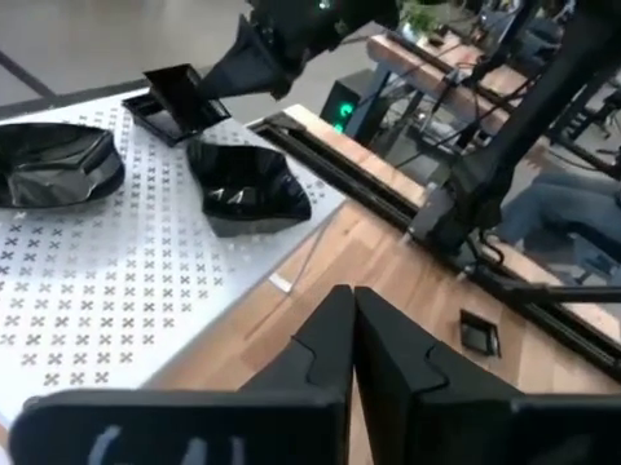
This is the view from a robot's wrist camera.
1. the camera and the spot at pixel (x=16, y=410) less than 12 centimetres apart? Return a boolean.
false
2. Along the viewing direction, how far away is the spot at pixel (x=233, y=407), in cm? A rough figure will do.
It's 3 centimetres away.
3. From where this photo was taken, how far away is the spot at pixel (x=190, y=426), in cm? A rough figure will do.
The camera is 3 centimetres from the spot at pixel (x=190, y=426).
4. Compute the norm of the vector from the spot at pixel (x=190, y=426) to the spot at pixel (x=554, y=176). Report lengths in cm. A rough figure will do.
Around 206 centimetres.
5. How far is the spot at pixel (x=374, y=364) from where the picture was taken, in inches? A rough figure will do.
About 3 inches from the camera.
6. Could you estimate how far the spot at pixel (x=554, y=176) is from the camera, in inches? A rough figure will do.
The depth is 70 inches.
